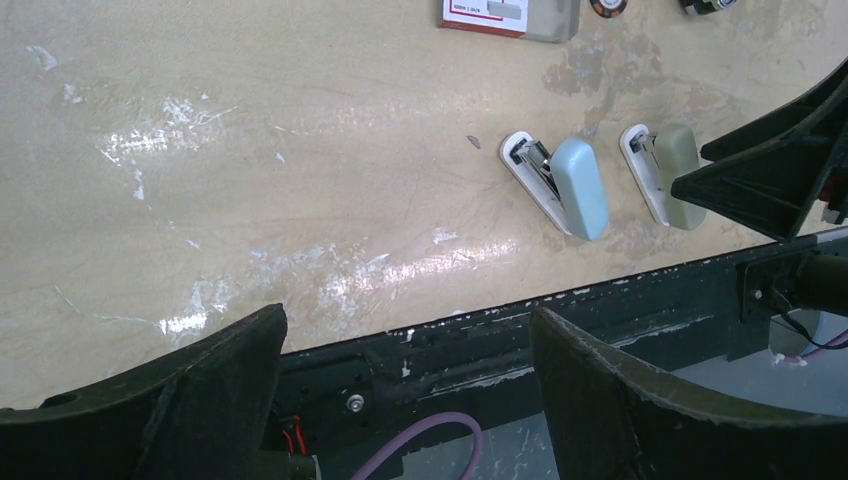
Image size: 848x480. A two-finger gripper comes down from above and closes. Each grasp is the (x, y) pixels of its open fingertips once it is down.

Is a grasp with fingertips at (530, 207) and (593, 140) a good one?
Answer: Yes

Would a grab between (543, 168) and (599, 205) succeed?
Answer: No

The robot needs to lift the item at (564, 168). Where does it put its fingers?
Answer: [[549, 223], [599, 163]]

